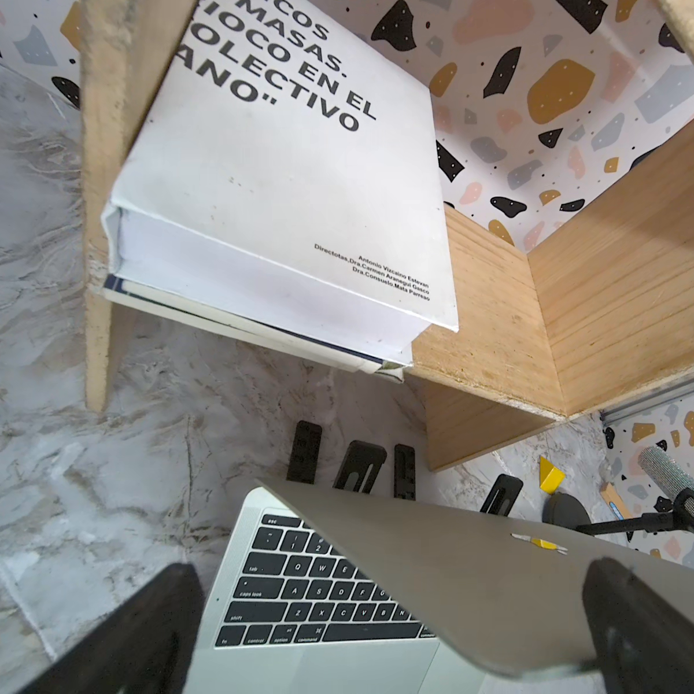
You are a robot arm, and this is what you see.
Camera distance of the white book at [273, 213] in cm? Leave out the unit.
17
What's the lateral misalignment of the white book at [273, 213] relative to the jaws in cm? Leave out the unit. Use signs: + is left.
+5
